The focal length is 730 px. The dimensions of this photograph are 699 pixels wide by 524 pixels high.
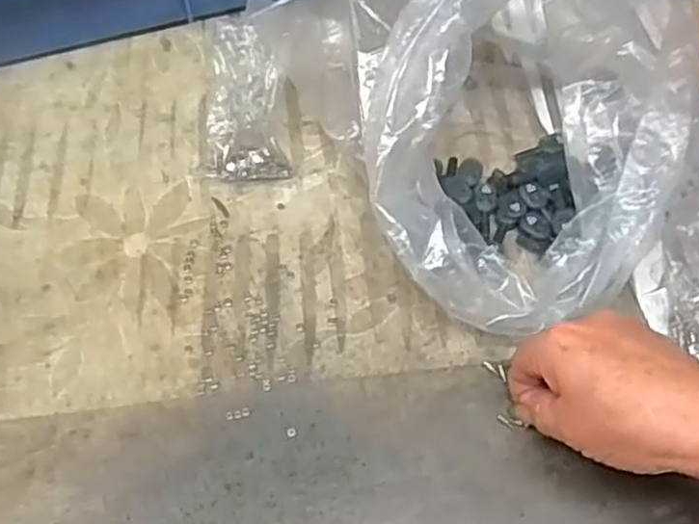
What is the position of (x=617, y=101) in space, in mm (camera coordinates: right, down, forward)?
(159, -95, 442)

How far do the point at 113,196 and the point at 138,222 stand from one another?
26 mm

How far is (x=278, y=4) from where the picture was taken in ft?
1.35

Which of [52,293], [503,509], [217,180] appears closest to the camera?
[503,509]

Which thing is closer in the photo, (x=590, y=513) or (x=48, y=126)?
(x=590, y=513)

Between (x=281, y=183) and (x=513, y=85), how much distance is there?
0.17 meters

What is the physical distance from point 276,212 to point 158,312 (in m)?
0.09

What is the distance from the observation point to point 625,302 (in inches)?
16.34

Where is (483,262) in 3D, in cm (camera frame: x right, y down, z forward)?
(7.1, 0.1, 39.1)

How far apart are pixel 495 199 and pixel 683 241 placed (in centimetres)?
10.7

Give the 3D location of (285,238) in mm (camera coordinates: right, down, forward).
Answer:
(-38, -14, 435)

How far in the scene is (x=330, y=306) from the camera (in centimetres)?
41.2

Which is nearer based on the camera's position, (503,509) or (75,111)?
(503,509)

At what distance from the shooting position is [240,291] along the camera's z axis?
16.38 inches

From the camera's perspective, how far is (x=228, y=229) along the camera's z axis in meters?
0.44

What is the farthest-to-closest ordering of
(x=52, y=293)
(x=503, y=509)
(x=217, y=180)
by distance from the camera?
(x=217, y=180) → (x=52, y=293) → (x=503, y=509)

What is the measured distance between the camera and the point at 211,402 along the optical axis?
15.03 inches

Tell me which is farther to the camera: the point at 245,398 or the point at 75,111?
the point at 75,111

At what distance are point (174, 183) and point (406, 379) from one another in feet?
0.62

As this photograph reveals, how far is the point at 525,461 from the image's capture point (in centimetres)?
36.9

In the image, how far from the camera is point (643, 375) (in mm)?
303

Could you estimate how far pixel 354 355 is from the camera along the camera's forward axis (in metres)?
0.40

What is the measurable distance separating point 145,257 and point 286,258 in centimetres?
8.4
